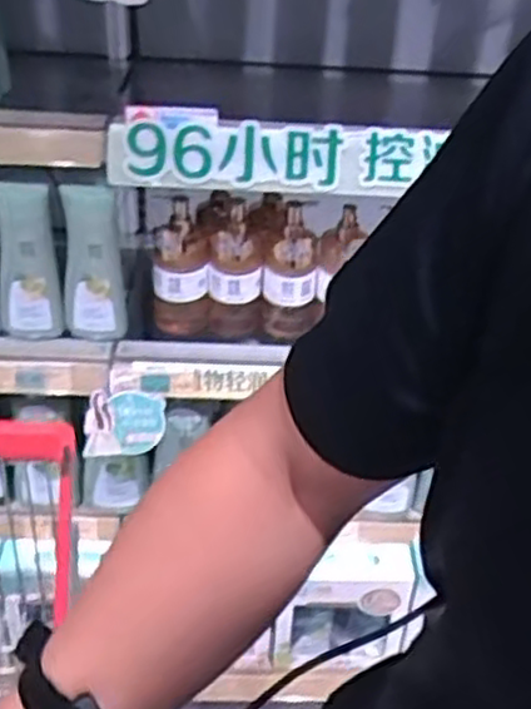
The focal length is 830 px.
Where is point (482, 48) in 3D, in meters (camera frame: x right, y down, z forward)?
(0.335, -0.471, 1.238)

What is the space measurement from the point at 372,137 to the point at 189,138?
0.738ft

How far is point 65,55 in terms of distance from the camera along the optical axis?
1.203 m

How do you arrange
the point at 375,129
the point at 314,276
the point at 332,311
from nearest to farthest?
1. the point at 332,311
2. the point at 375,129
3. the point at 314,276

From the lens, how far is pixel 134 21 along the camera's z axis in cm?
116.8

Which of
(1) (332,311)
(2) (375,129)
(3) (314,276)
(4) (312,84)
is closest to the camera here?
(1) (332,311)

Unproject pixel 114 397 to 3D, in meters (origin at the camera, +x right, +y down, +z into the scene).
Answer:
(-0.193, 0.054, 1.085)

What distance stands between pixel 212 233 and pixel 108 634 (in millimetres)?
728

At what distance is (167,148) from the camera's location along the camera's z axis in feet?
3.276

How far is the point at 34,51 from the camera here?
3.891 ft

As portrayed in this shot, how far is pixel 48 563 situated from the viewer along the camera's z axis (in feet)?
4.121

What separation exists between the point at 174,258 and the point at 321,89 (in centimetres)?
38.2

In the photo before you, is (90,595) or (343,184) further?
(343,184)

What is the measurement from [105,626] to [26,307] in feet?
2.497

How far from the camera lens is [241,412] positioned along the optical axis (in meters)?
0.426

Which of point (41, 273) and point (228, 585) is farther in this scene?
point (41, 273)

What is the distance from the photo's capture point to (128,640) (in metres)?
0.412

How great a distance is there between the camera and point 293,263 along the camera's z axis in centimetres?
110.9

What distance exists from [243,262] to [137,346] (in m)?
0.183

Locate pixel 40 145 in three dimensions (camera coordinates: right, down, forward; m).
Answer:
(-0.276, -0.256, 1.012)

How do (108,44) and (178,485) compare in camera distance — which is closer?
(178,485)

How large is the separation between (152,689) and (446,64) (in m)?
1.082

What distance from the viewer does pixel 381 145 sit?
1.010m
